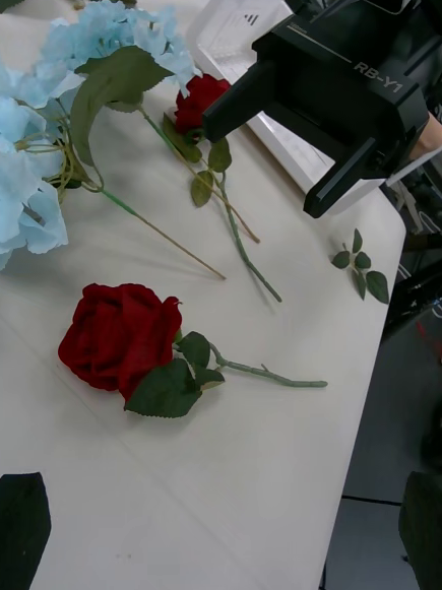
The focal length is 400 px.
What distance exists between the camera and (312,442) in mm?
422

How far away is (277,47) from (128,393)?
0.251 meters

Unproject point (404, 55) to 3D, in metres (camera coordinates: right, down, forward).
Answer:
(0.110, -0.143, 0.231)

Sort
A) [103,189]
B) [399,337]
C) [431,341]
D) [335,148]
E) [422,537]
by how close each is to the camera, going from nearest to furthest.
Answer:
[422,537] < [335,148] < [103,189] < [399,337] < [431,341]

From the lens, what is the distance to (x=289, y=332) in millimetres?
478

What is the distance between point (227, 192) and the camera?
1.740ft

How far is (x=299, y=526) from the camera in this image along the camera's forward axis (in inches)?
14.29

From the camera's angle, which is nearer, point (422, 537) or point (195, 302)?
point (422, 537)

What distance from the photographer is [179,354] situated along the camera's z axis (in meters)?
0.346

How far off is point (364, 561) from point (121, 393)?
1.707 m

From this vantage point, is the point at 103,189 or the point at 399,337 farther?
the point at 399,337

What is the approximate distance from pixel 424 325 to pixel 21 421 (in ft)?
10.054

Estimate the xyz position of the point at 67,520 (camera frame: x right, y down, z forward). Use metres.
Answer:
(-0.096, 0.142, 0.252)

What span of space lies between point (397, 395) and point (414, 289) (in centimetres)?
139.5

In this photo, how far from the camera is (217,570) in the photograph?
29.8 centimetres

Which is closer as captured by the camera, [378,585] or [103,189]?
[103,189]

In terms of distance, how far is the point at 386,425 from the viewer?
6.599 feet

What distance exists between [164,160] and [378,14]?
28.8 cm

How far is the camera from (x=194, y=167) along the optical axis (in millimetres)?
508

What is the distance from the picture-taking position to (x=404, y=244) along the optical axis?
1118 mm

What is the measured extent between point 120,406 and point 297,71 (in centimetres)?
26.6

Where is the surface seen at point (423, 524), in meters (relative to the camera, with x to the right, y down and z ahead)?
(0.047, 0.054, 0.093)

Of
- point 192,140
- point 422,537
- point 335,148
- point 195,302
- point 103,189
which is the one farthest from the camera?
point 192,140
